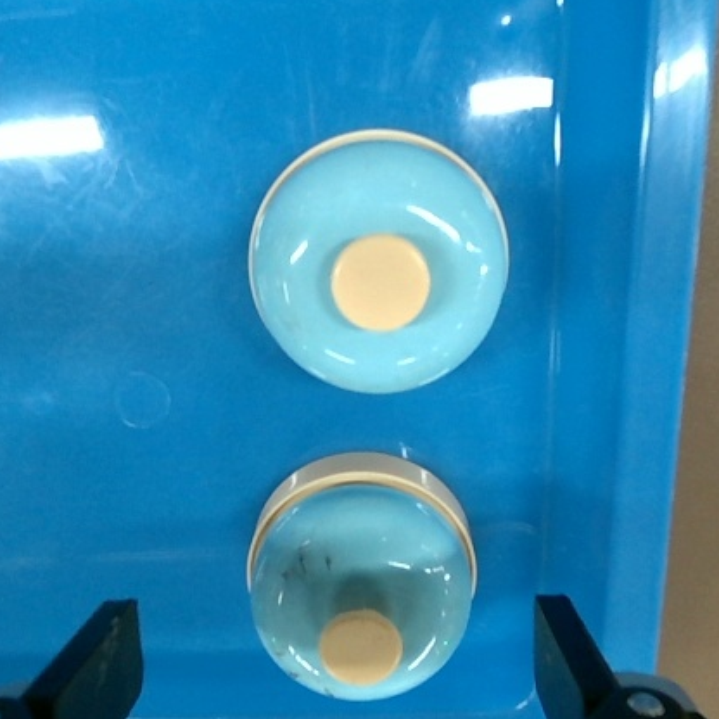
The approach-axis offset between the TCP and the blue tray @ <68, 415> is 0.028 m.
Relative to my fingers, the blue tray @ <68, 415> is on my left.
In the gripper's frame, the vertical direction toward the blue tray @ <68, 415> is up.
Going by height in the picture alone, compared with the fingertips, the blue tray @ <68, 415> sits higher.
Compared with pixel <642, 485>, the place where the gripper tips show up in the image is lower.
